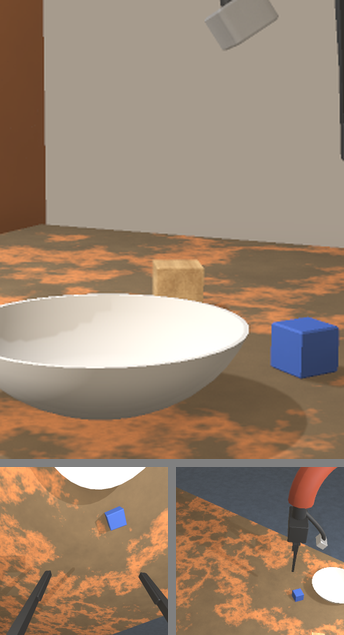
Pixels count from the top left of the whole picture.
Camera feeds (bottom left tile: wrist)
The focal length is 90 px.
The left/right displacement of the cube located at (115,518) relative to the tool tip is 4.6 cm right.
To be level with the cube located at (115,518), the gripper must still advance 11.0 cm.
